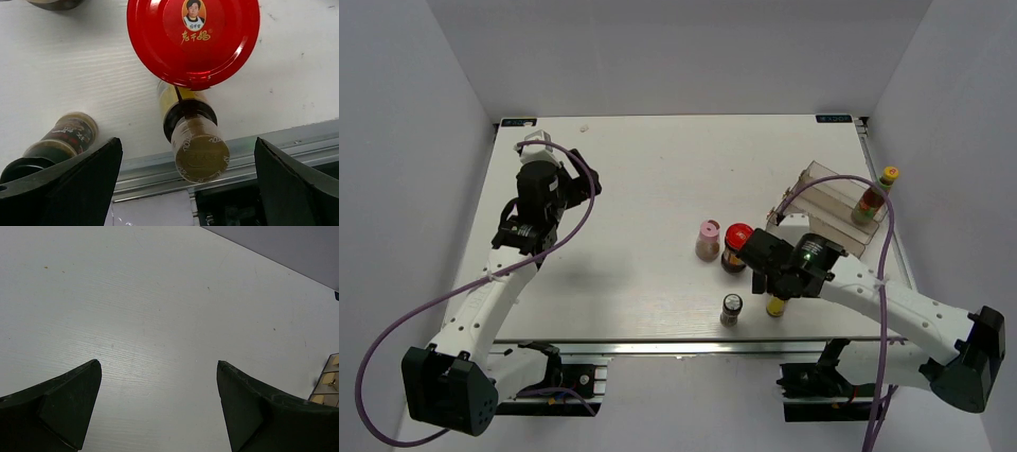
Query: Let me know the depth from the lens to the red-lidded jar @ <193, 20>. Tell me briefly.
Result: About 4.8 in from the camera.
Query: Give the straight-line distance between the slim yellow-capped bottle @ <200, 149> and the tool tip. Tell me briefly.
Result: Around 0.9 in, I'd say.
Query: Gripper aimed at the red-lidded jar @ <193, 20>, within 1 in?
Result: no
